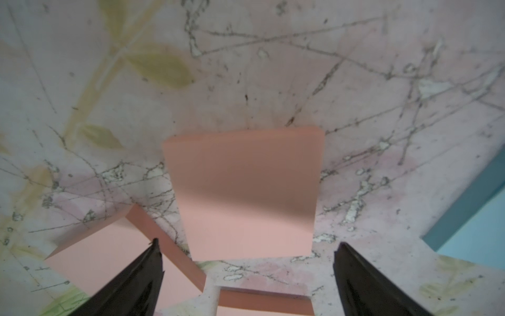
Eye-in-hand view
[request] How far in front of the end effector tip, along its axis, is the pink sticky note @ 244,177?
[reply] 0.015 meters.
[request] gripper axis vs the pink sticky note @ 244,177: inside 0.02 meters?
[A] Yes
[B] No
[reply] [B]
